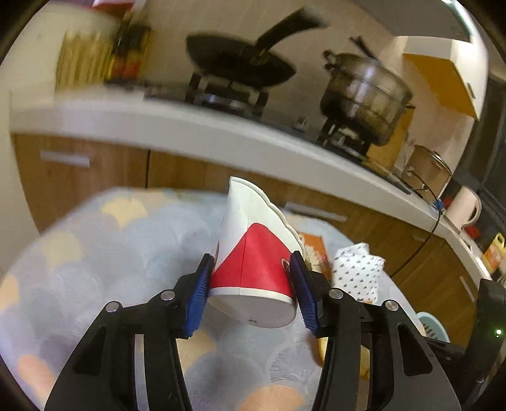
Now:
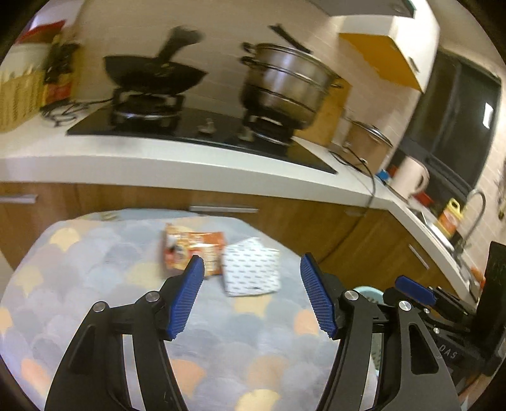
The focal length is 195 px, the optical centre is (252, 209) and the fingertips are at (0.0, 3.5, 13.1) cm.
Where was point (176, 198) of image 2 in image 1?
[272, 191]
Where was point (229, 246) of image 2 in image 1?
[341, 250]
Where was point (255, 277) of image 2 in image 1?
[361, 287]
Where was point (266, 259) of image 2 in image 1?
[373, 268]
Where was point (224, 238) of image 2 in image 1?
[322, 242]
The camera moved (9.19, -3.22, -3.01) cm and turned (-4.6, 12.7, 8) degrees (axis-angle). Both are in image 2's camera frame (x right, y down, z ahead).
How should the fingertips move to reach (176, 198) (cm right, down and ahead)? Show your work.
Same point in image 1: (272, 191)
Lens distortion: too large to triangulate
Estimated depth ≈ 33.3 cm
Right of the camera ≈ -13.8 cm
Down from the camera ≈ -2.0 cm
Offset = (right, down, depth) − fingertips = (-13.8, -2.0, 33.3) − (0.0, 3.5, 13.1) = (-13.8, -5.5, 20.2) cm
Would the fingertips close on that exact spot? no
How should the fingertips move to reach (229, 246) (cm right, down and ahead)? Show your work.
Same point in image 1: (341, 250)
Lens distortion: too large to triangulate
Estimated depth ≈ 26.4 cm
Right of the camera = (x − centre x) × depth ÷ focal length = (229 − 252) × 26.4 ÷ 195 = -3.1 cm
Down from the camera = (y − centre y) × depth ÷ focal length = (246 − 209) × 26.4 ÷ 195 = 5.0 cm
Offset = (right, down, depth) − fingertips = (-3.1, 5.0, 26.4) − (0.0, 3.5, 13.1) = (-3.1, 1.5, 13.3) cm
Would the fingertips close on that exact spot? no
